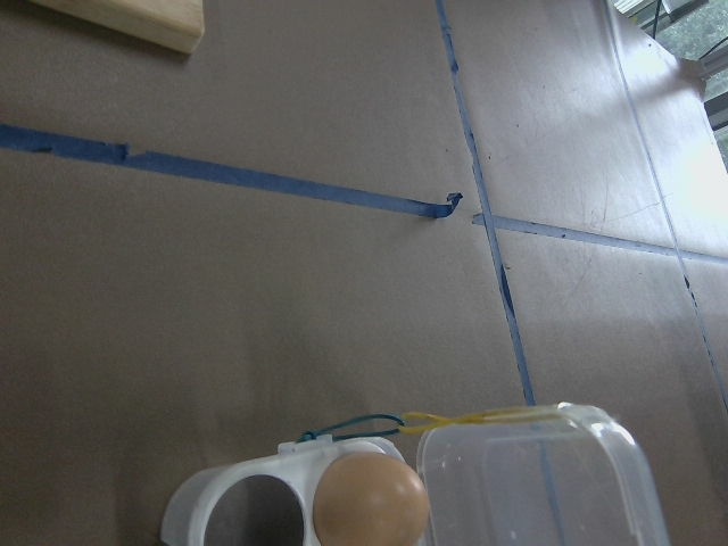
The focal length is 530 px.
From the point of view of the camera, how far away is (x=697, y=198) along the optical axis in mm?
817

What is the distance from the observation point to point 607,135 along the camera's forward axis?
0.631m

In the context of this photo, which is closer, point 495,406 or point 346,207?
point 346,207

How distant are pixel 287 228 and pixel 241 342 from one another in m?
0.069

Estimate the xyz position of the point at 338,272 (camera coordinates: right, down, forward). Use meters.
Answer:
(-0.015, -0.002, 0.294)

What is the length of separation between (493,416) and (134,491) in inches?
5.42

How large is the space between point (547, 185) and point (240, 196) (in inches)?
12.89

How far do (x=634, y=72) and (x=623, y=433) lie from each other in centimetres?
77.0

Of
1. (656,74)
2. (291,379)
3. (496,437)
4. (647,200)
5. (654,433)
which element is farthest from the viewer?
(656,74)

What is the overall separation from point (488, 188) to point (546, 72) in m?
0.226

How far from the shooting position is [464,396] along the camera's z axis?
13.14 inches

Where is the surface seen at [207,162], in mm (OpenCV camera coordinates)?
(-77, -56, 260)

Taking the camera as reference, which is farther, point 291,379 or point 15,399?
point 291,379

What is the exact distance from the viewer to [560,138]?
53.9cm

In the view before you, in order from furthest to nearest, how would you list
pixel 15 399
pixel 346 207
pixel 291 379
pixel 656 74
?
pixel 656 74 > pixel 346 207 > pixel 291 379 > pixel 15 399

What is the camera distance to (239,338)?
0.244m

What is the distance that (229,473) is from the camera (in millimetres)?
191

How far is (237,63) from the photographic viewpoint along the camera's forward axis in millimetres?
290

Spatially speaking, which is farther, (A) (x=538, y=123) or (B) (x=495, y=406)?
(A) (x=538, y=123)

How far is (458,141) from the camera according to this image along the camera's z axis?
0.415 meters

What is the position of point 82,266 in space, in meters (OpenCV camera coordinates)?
(-0.111, -0.004, 0.208)

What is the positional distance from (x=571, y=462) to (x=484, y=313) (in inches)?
6.64

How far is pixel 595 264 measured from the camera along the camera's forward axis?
0.510 m
